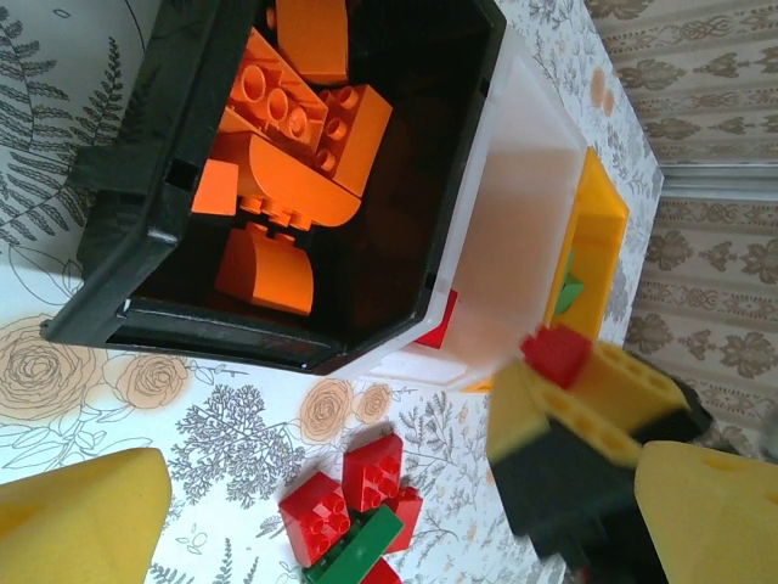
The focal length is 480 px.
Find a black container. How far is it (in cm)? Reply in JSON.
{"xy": [150, 254], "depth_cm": 12.0}
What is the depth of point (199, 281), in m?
0.206
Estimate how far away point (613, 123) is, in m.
0.545
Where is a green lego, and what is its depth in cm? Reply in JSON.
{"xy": [355, 554], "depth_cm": 28.3}
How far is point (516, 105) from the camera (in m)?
0.259
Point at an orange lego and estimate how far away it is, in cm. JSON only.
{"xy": [358, 118], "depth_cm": 21.3}
